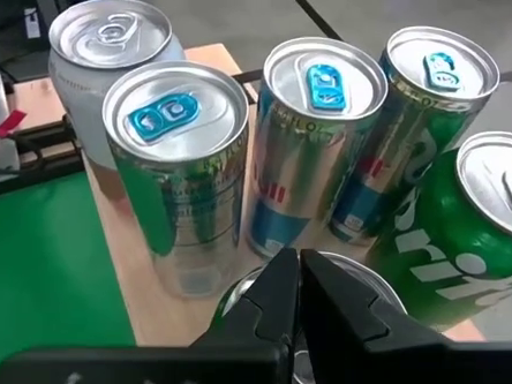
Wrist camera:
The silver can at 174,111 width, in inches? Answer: Best guess: 1.8 inches.
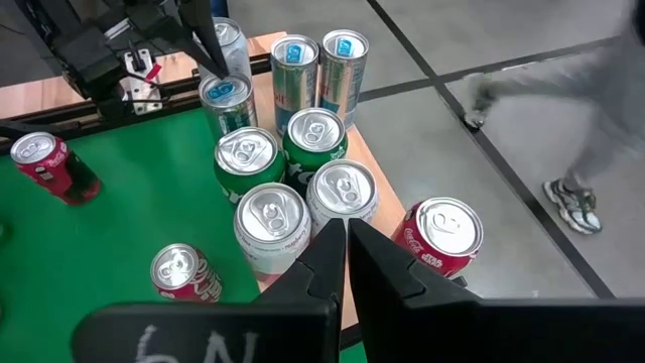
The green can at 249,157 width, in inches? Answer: Best guess: 2.4 inches.
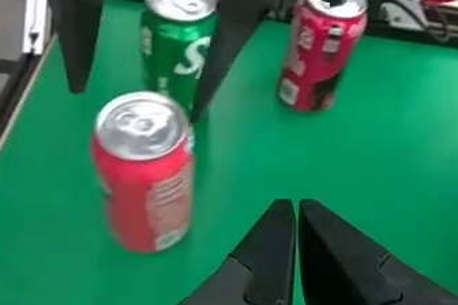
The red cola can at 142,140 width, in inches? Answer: Best guess: 2.2 inches.
